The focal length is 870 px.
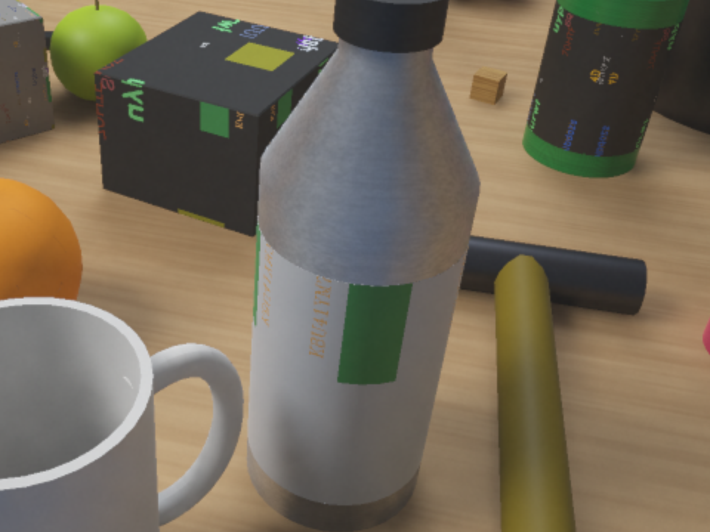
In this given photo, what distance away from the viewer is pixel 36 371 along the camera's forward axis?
0.828 feet

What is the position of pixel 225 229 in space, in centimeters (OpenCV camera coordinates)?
(-6.9, -1.9, 45.9)

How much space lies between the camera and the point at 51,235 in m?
0.339

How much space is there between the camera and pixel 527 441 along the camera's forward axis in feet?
1.070

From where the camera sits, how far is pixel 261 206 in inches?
10.23

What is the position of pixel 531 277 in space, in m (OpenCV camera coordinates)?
(0.080, 0.005, 0.409)

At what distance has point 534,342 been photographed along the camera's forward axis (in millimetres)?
371

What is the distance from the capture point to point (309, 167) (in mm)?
240

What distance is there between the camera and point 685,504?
344 millimetres

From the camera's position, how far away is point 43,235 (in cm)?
33.6

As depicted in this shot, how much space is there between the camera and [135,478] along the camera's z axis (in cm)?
21.6

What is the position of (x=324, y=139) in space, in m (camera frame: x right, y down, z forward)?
(-0.008, -0.035, 0.238)
